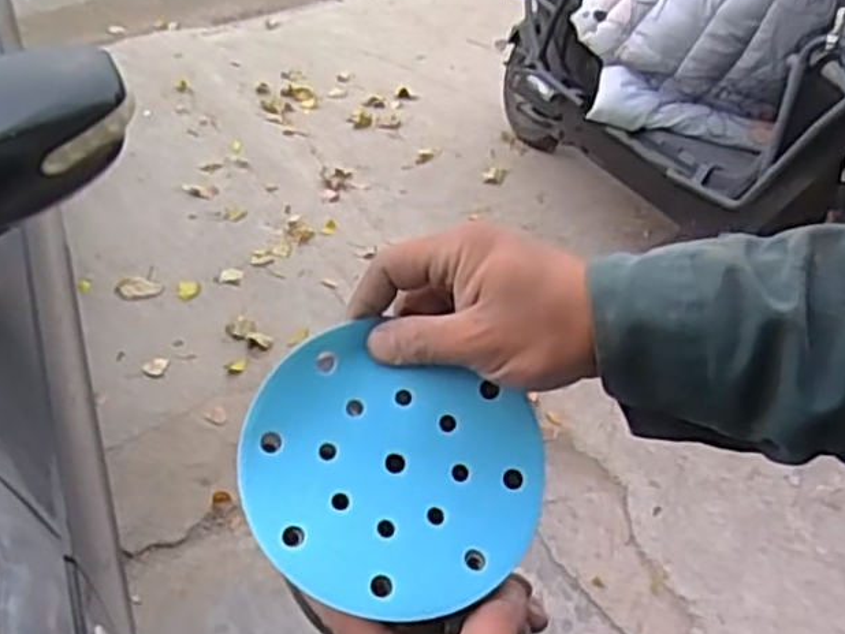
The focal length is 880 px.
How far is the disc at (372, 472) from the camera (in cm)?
41.4
